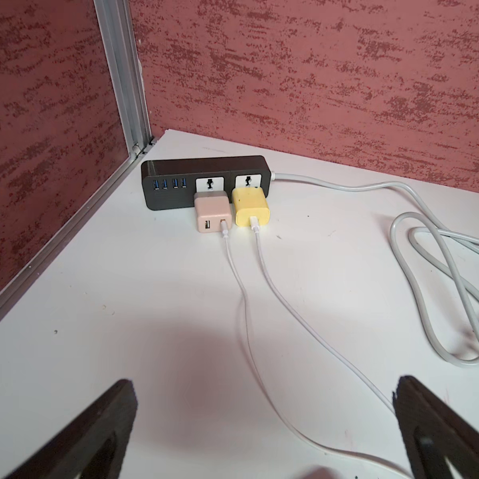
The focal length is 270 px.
required lateral move for the yellow adapter at x=250, y=205: left
the yellow adapter at x=250, y=205 approach-axis distance ahead of gripper (centimeters): 24.8
